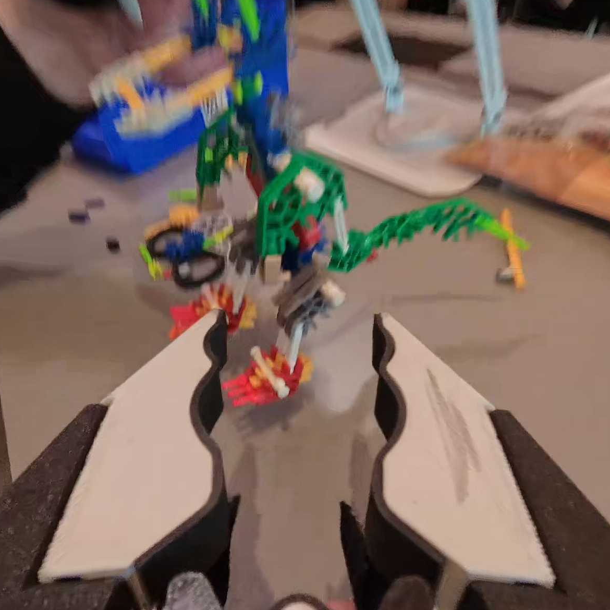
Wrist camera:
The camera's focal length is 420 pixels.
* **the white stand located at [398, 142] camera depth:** 45.4 cm
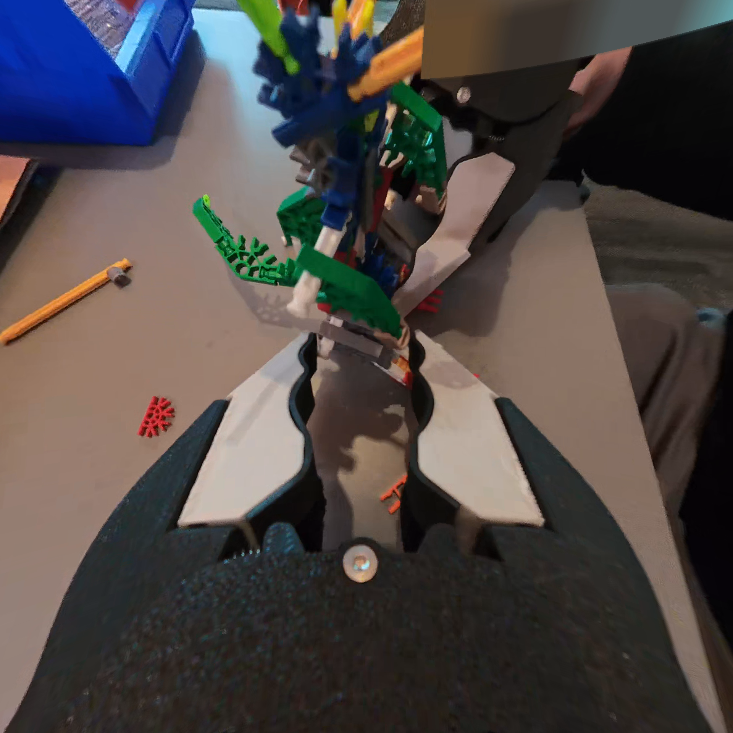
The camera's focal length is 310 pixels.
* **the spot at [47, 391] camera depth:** 18.0 cm
